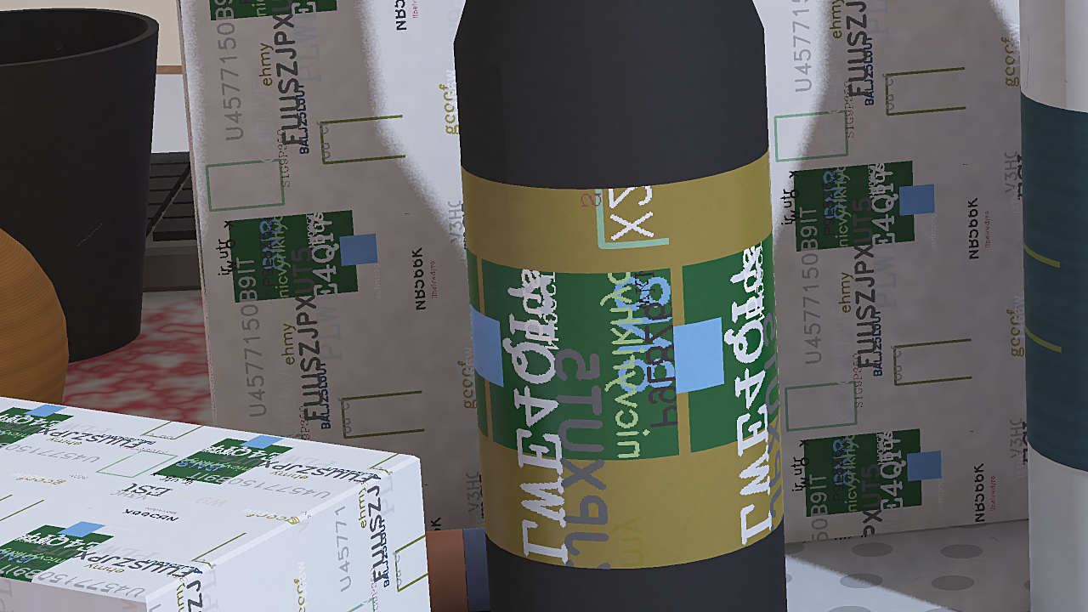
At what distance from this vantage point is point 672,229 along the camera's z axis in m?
0.619

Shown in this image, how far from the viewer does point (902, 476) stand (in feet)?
2.489

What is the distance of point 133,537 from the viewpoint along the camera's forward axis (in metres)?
0.587

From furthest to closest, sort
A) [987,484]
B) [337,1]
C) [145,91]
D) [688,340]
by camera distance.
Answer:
[145,91]
[987,484]
[337,1]
[688,340]

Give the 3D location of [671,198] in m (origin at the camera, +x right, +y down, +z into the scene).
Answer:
(0.024, -0.020, 0.617)

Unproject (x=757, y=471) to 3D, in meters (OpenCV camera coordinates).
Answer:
(0.042, 0.032, 0.643)

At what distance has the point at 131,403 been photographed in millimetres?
899

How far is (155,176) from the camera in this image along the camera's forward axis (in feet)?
3.571

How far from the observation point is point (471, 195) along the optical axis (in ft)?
2.083

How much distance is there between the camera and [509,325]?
2.073 ft

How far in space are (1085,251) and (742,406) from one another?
81 mm

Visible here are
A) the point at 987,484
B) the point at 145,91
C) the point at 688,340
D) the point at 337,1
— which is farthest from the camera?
the point at 145,91

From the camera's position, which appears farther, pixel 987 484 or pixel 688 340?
pixel 987 484

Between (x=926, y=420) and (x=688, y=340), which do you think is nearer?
(x=688, y=340)

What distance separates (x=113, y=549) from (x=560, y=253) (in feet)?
0.336

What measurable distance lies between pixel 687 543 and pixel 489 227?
0.072m

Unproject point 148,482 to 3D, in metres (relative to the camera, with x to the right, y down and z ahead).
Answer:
(-0.074, 0.033, 0.617)

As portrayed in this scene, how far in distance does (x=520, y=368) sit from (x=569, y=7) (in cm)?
7.1

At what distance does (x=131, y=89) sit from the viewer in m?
0.929

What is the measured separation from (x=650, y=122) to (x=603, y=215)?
19 mm

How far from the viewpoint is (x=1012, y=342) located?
0.754 m

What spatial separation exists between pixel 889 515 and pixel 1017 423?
1.42 inches
